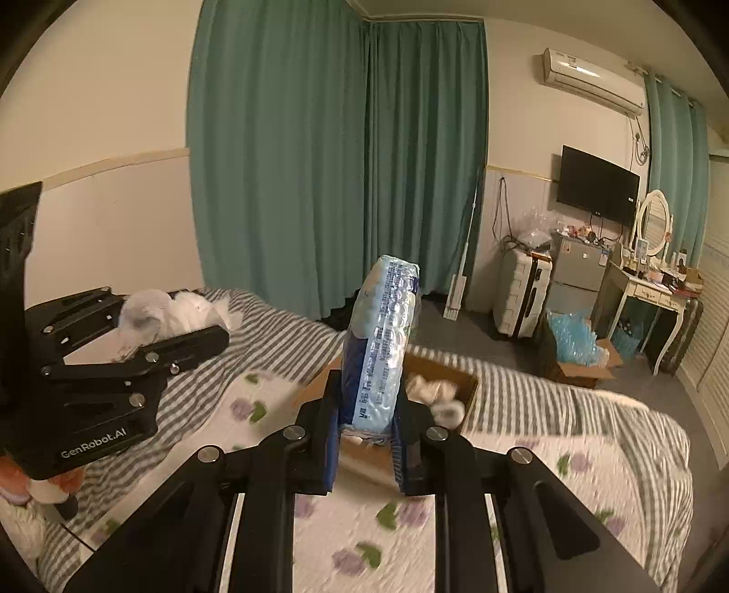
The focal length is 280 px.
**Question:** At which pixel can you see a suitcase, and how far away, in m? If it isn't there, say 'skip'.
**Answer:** (520, 292), 1.603 meters

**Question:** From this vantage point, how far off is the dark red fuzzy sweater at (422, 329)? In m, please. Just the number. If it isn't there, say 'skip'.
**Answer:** skip

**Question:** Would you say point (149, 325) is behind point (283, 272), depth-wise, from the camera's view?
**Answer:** no

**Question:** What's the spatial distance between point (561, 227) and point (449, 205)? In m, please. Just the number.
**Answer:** 0.875

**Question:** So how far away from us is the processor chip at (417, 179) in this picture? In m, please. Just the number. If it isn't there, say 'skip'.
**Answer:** skip

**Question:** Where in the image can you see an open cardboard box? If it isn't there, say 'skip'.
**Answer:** (459, 380)

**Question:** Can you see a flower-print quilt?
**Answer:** yes

